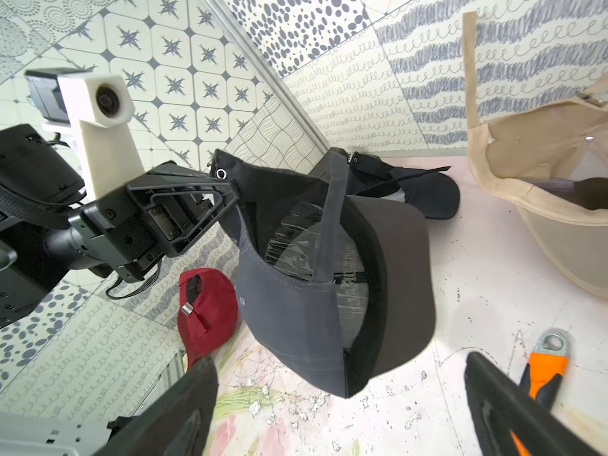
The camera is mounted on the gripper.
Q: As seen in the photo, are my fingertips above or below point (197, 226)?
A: below
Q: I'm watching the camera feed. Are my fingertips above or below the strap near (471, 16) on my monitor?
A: below
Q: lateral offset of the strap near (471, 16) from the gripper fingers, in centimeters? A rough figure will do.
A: 17 centimeters to the right
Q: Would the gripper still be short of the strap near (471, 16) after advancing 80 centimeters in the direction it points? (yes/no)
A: no
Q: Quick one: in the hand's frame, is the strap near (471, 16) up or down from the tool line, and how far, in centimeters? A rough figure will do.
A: 16 centimeters up
